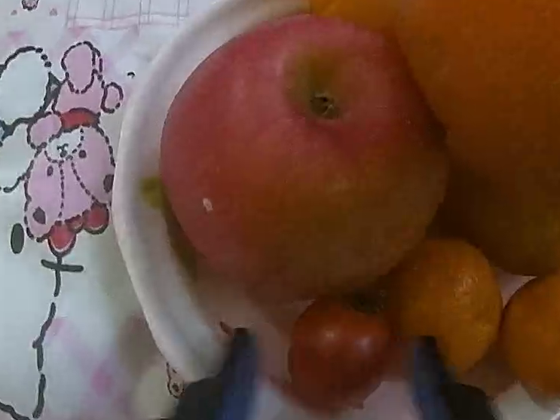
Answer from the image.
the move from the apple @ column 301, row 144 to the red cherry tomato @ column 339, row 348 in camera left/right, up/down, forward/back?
Right by 0.009 m, down by 0.051 m, forward by 0.023 m.

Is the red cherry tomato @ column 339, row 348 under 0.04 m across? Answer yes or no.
Yes.

